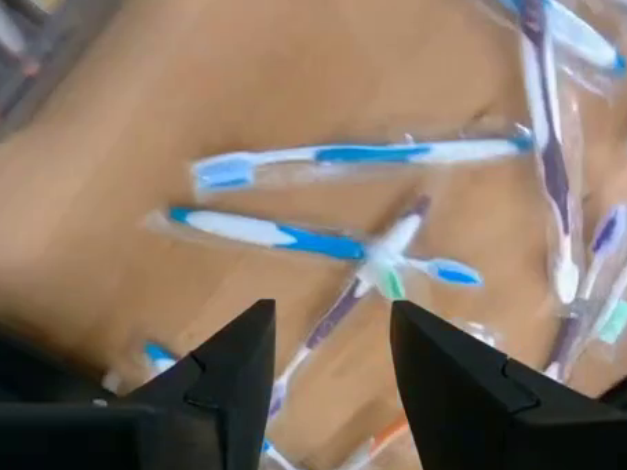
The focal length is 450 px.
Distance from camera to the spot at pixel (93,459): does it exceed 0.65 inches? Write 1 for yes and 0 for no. 1
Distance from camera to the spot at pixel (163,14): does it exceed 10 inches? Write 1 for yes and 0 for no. 0
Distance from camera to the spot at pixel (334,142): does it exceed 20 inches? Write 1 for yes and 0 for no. 0
